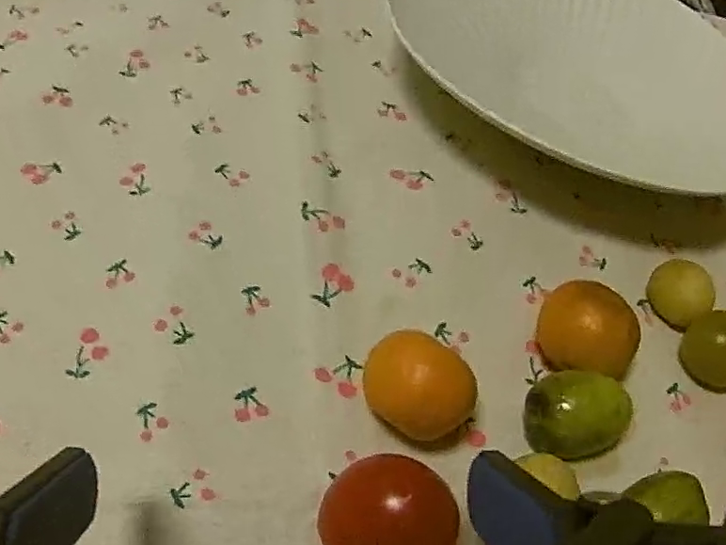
**In a copy of this image mirrored top-to-bottom, is the green fruit seen at (577, 416) to the right or left of the orange seen at (416, 382)?**
right

**A bar sliding in from the right side of the image would reach which one last, the orange seen at (416, 382) or the green fruit seen at (577, 416)?**
the orange

